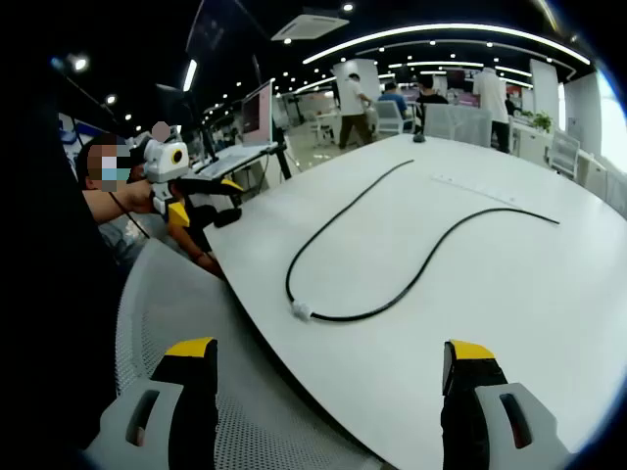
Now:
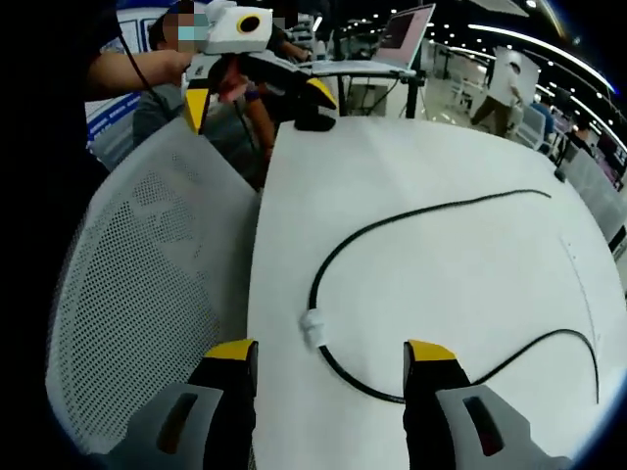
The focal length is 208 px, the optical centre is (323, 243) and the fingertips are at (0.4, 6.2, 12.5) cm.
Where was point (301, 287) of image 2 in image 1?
[279, 296]
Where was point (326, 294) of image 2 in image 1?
[296, 292]
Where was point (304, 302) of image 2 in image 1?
[286, 301]
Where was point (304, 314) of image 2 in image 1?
[291, 307]
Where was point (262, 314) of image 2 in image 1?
[267, 323]
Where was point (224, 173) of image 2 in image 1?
[194, 270]
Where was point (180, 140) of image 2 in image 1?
[160, 254]
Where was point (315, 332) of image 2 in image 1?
[303, 309]
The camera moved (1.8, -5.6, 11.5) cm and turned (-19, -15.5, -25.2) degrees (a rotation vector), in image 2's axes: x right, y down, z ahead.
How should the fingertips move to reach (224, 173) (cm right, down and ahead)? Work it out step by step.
In image 1: (194, 270)
Lens distortion: too large to triangulate
Depth ≈ 25.7 cm
Right of the camera ≈ -13.8 cm
Down from the camera ≈ -9.8 cm
Offset = (right, down, depth) − fingertips = (-13.8, -9.8, 25.7) − (0.4, 6.2, 12.5) = (-14.2, -16.0, 13.2) cm
Between the fingers? no
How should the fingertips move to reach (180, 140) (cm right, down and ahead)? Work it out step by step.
In image 1: (160, 254)
Lens distortion: too large to triangulate
Depth ≈ 18.5 cm
Right of the camera ≈ -17.3 cm
Down from the camera ≈ -12.6 cm
Offset = (right, down, depth) − fingertips = (-17.3, -12.6, 18.5) − (0.4, 6.2, 12.5) = (-17.7, -18.8, 6.0) cm
Between the fingers? no
